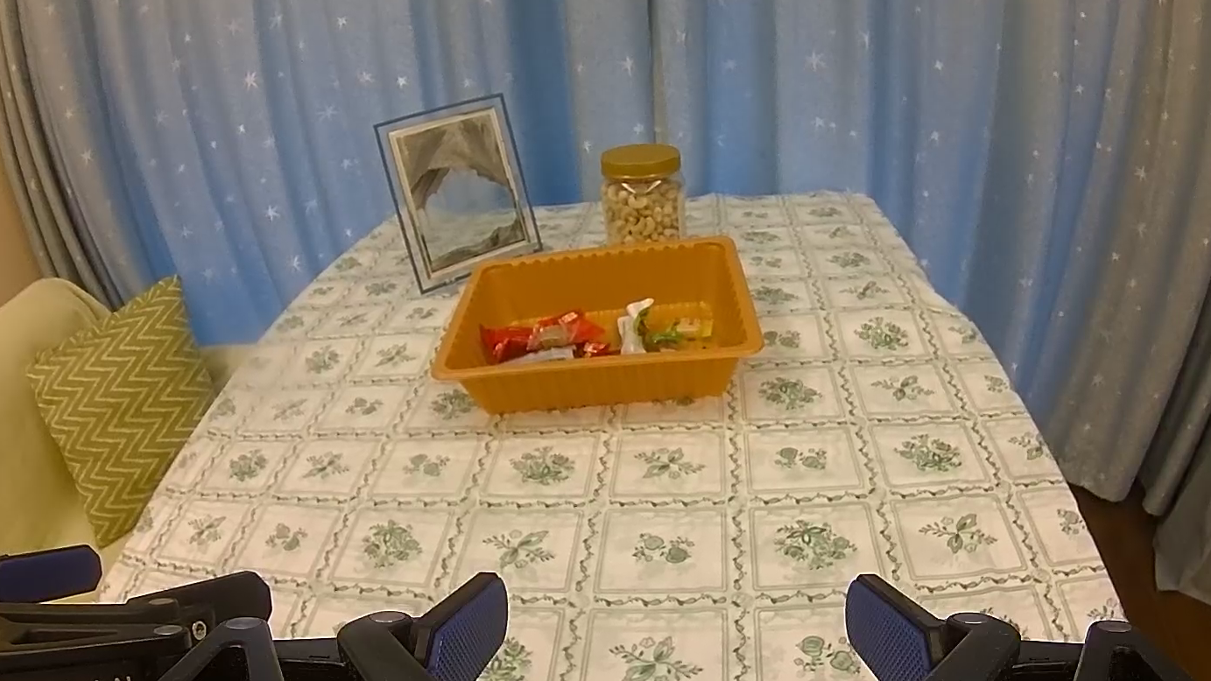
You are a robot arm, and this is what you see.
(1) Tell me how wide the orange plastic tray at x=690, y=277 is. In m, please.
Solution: Around 0.273 meters, I'd say.
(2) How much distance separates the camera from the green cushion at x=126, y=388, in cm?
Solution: It's roughly 86.3 centimeters from the lens.
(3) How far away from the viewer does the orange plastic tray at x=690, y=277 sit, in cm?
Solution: The camera is 67.1 centimeters from the orange plastic tray at x=690, y=277.
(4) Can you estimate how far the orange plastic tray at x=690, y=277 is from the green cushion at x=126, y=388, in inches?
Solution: Straight line: 40.2 inches.
